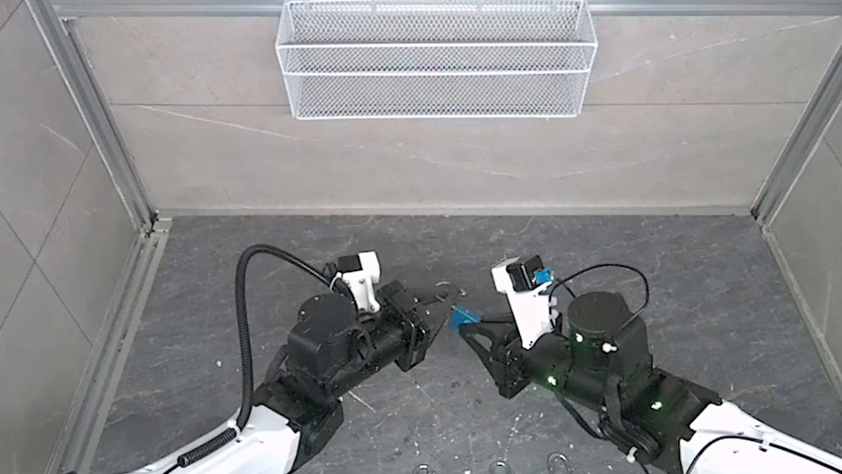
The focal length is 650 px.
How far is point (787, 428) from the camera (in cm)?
95.9
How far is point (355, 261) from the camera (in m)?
0.775
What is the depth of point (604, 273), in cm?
114.2
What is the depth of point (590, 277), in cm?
114.0
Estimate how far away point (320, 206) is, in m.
1.263
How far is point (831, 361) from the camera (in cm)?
108.9
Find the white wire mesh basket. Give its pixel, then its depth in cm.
(330, 70), 95.6 cm
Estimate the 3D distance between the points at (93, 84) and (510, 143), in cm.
69.4
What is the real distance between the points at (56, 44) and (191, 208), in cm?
38.4
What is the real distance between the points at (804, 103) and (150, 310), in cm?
115.6
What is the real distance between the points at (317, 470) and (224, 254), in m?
0.454
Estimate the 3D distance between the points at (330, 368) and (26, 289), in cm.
53.6
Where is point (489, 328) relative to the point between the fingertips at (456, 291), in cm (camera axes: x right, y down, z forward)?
3.3, 3.8, -6.9
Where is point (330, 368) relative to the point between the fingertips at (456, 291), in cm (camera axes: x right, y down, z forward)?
-13.2, 7.2, -13.6
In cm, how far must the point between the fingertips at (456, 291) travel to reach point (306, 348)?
23.5
